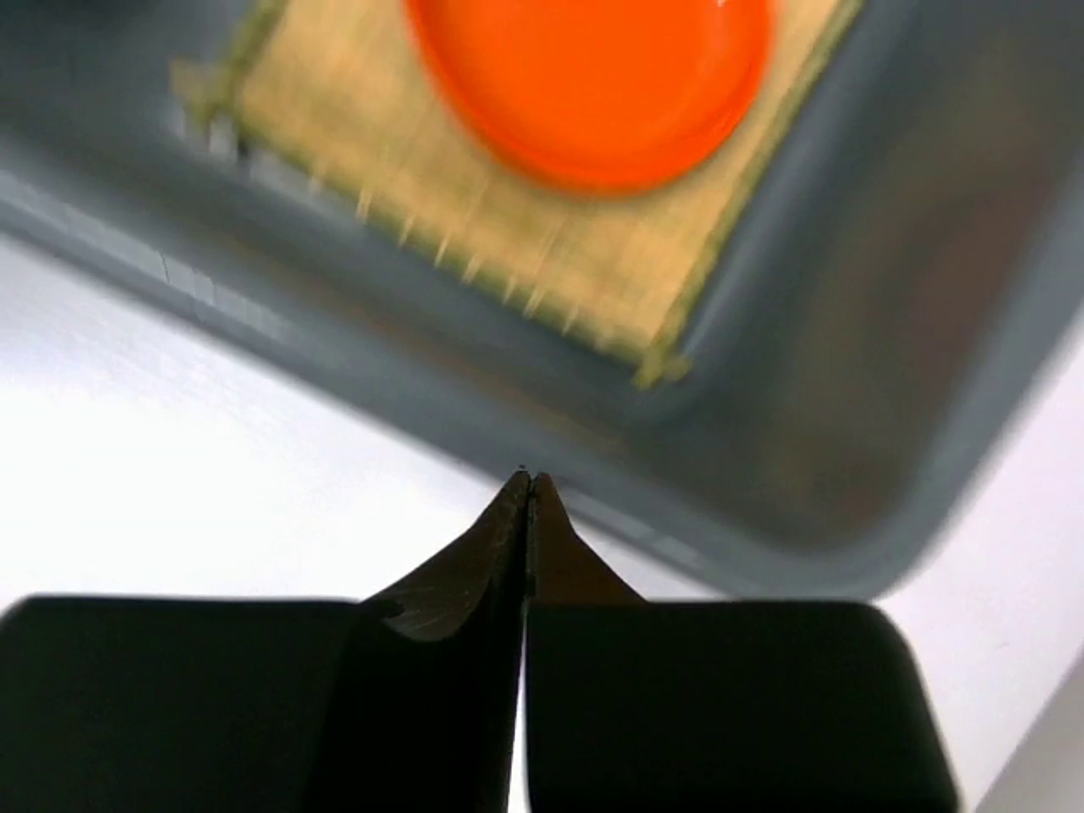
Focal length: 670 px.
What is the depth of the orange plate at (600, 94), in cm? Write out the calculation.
Physical size ≈ 13.3 cm
Opposite edges: (444, 95), (754, 95)
Apparent size = 754 − 444 = 310 px
Distance = focal length × physical size / apparent size = 670 × 13.3 / 310 = 28.7 cm
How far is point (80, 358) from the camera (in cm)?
27.2
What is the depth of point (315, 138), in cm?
26.6
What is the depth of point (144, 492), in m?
0.283
